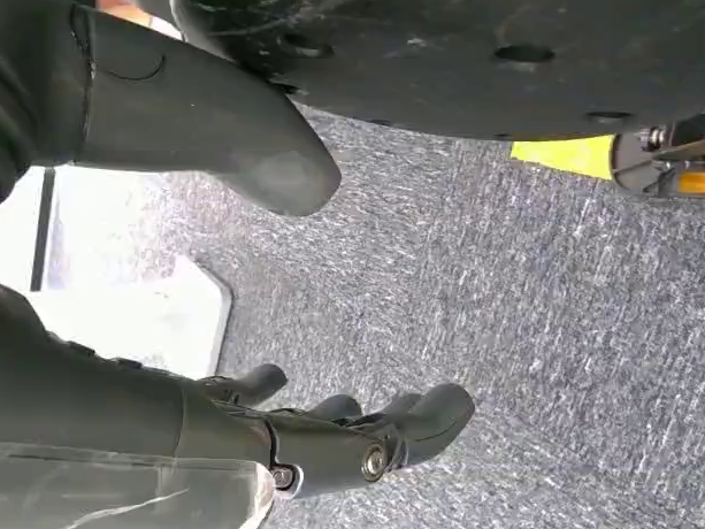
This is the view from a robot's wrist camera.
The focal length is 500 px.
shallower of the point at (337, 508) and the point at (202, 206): point at (337, 508)
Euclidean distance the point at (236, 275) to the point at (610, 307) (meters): 0.671
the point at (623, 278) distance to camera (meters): 0.488
